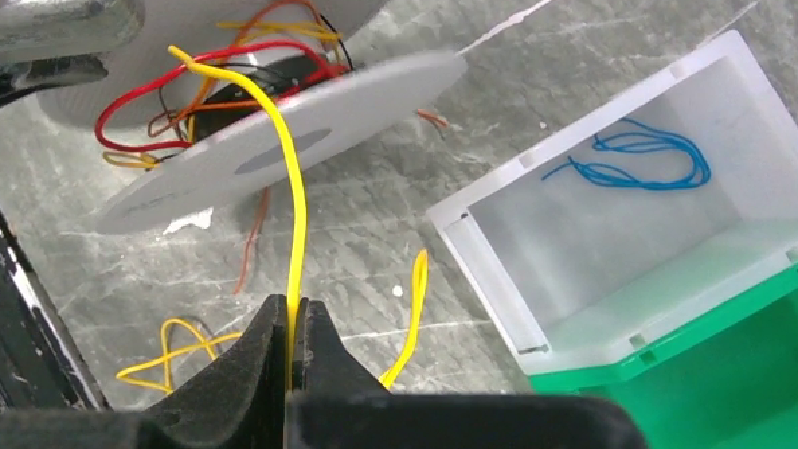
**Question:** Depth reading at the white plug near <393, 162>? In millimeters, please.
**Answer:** no white plug visible

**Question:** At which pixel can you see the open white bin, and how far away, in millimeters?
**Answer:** <654, 225>, 375 mm

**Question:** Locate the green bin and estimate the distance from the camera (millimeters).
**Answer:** <789, 413>, 368 mm

